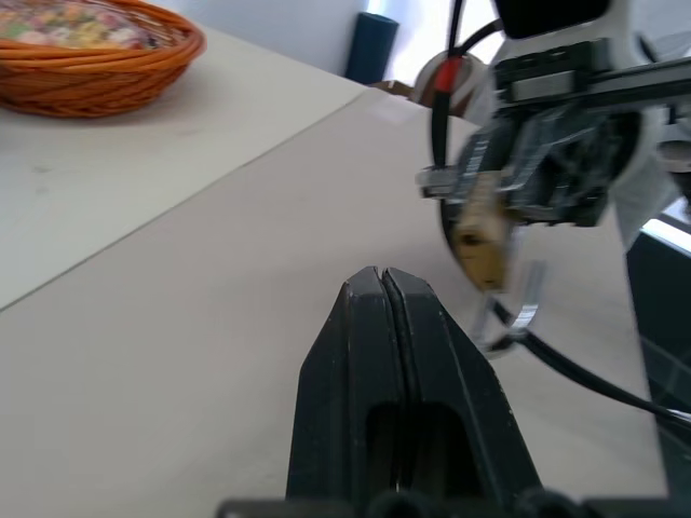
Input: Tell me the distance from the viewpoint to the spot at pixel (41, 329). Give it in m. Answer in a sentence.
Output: The spot at pixel (41, 329) sits about 0.230 m away.
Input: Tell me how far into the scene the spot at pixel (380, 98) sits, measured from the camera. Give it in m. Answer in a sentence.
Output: I'd estimate 0.660 m.
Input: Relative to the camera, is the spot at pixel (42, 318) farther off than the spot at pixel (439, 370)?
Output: Yes
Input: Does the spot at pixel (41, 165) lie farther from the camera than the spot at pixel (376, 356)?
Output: Yes
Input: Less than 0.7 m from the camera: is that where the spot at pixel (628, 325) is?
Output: Yes
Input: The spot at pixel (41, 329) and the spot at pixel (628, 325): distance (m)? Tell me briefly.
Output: approx 0.413 m
